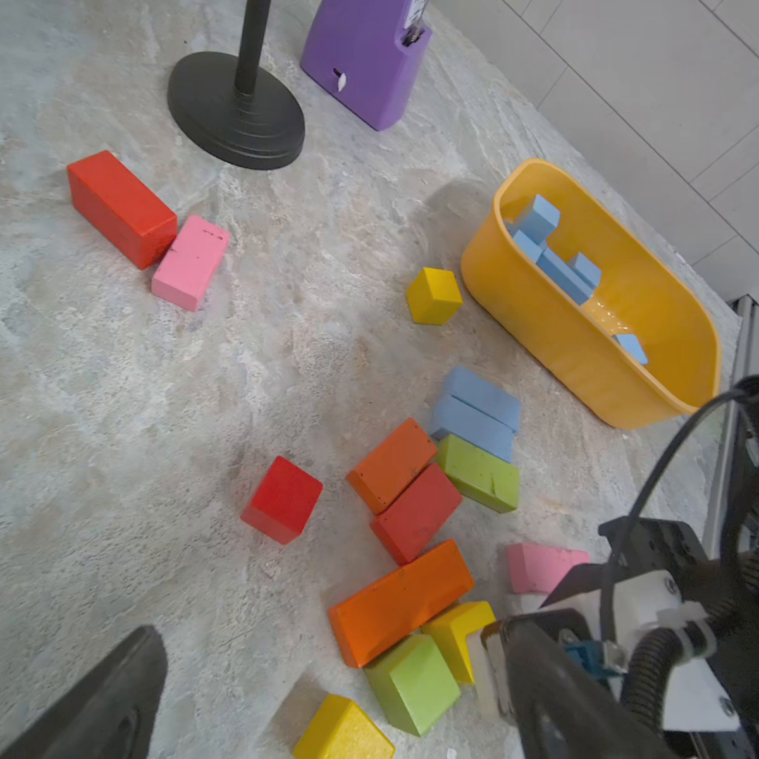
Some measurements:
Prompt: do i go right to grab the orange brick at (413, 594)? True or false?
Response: True

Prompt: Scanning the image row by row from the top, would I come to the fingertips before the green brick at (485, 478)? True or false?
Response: False

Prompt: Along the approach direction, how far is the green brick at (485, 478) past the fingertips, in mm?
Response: Approximately 164 mm

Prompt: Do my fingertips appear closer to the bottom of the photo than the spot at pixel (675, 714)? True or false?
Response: False

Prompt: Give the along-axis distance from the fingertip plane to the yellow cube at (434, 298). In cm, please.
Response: Approximately 24.6 cm

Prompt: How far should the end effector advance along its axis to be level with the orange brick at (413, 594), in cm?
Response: Approximately 9.9 cm

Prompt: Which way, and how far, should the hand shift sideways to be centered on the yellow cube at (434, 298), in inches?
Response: Right 2.7 in

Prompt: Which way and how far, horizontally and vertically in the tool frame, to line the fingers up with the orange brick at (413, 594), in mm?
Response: Right 40 mm, then down 108 mm

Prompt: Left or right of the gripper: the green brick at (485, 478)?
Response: Right

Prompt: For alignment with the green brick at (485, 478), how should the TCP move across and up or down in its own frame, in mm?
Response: Right 95 mm, then down 85 mm

